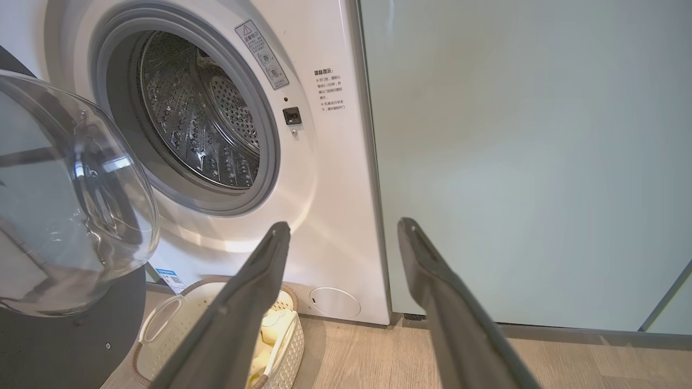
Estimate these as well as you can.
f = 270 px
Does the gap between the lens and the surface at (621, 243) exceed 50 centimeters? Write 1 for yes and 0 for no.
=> 0
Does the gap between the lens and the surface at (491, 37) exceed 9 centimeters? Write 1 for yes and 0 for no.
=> 1
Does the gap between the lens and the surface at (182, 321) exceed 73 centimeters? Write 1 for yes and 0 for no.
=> 0
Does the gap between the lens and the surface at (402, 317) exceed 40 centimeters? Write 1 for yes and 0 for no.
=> 1
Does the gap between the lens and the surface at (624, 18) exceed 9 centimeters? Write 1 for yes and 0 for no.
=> 1
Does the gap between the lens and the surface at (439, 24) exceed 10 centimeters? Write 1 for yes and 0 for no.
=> 1
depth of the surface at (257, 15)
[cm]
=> 27.3 centimeters.
